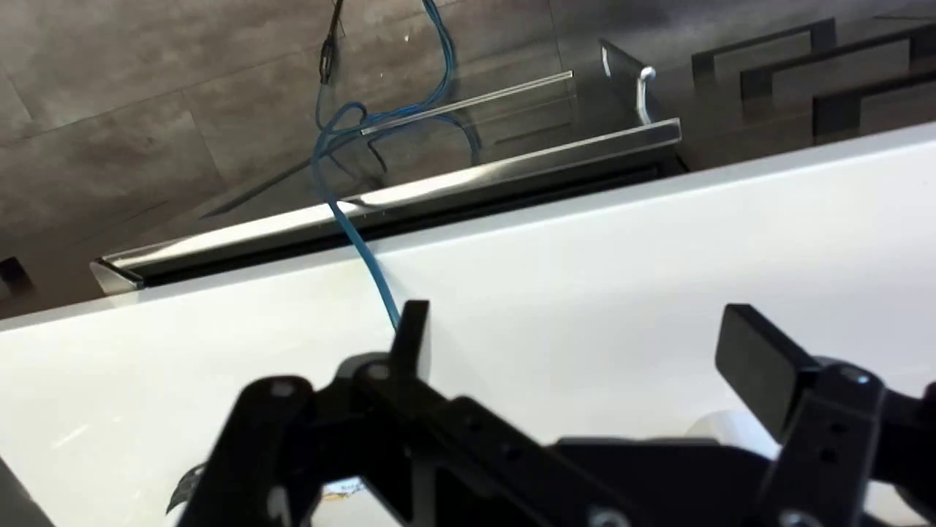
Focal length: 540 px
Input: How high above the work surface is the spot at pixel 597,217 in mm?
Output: 0
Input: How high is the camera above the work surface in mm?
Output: 395
